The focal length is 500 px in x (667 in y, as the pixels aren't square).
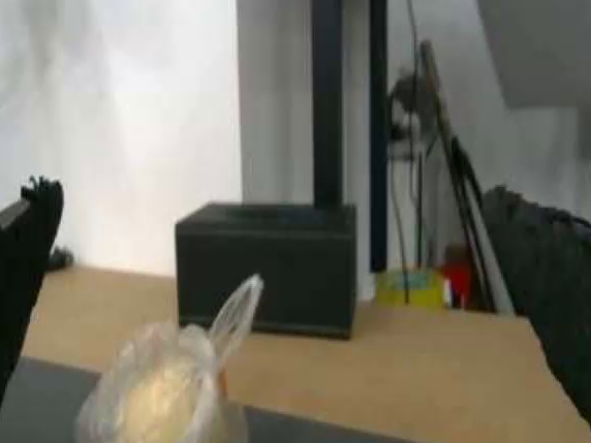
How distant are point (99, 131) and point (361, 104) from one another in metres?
0.728

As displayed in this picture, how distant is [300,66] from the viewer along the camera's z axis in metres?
0.926

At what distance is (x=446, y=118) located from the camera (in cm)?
260.7

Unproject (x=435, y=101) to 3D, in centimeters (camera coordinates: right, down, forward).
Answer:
(67.7, -44.4, 256.9)

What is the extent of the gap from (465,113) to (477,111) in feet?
0.190

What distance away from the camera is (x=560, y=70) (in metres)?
1.574

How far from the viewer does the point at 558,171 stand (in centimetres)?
262.6

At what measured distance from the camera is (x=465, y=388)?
0.497 metres

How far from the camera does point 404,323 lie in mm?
617

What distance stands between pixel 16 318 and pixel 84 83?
760 millimetres

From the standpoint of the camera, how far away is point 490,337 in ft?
1.935

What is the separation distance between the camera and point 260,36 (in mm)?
772

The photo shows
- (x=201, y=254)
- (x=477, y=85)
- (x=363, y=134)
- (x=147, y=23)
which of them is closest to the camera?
(x=201, y=254)

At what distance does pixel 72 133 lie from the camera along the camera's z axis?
2.614ft

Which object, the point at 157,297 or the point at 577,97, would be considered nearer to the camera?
the point at 157,297

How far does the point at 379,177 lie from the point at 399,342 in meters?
0.782

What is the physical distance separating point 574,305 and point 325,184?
71.4cm

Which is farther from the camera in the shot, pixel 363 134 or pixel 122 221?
pixel 363 134

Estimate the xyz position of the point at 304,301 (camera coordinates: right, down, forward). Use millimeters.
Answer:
(8, 65, 562)

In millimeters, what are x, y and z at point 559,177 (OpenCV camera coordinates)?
(1273, -166, 2630)

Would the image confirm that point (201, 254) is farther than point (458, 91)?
No

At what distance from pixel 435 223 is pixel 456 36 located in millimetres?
724

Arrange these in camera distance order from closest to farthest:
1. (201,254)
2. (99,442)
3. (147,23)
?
(99,442), (201,254), (147,23)
